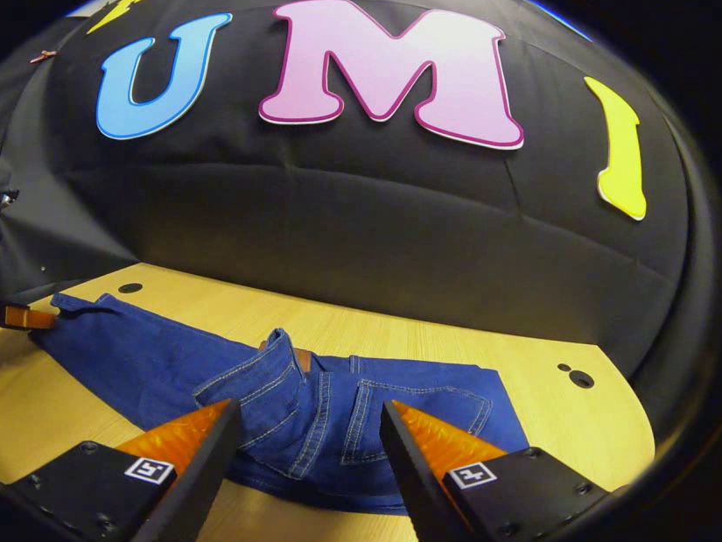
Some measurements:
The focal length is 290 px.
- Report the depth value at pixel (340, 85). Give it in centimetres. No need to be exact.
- The camera is 30 centimetres from pixel (340, 85).
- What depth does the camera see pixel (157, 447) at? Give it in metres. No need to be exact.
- Its depth is about 0.07 metres.
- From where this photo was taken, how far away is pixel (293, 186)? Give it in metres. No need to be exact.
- About 0.38 metres.
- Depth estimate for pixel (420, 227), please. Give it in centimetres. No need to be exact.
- Approximately 39 centimetres.
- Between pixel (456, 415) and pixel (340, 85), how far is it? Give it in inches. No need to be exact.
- About 18 inches.
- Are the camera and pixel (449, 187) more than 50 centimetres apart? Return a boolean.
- False
